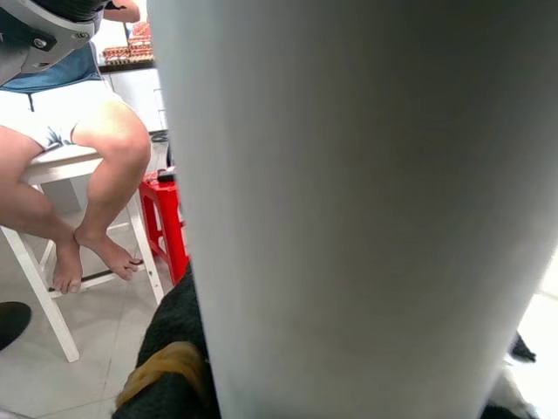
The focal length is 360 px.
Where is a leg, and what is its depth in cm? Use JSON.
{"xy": [113, 130], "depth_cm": 86.7}
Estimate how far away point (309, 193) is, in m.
0.050
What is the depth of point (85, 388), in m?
0.894
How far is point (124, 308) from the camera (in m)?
1.132
